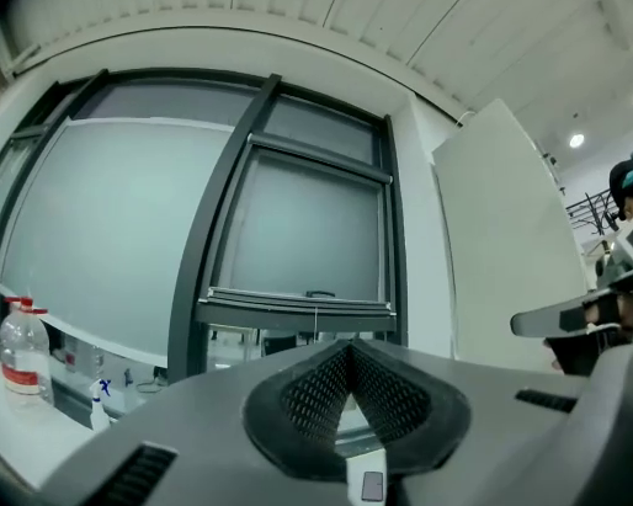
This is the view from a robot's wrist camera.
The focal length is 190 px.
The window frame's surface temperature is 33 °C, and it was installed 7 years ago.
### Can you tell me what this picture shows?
A gripper with dark textured pads holds a small whitish object in front of large dark-framed windows with pale frosted panels, with bottles on a ledge to the left and part of a person at the right.

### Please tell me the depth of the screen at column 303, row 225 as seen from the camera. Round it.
The camera is 36 inches from the screen at column 303, row 225.

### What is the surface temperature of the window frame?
33 °C

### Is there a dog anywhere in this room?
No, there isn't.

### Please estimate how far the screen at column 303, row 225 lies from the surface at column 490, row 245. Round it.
Around 30 inches.

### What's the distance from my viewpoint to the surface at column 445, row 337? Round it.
The depth is 21 inches.

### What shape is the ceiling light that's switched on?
Round.

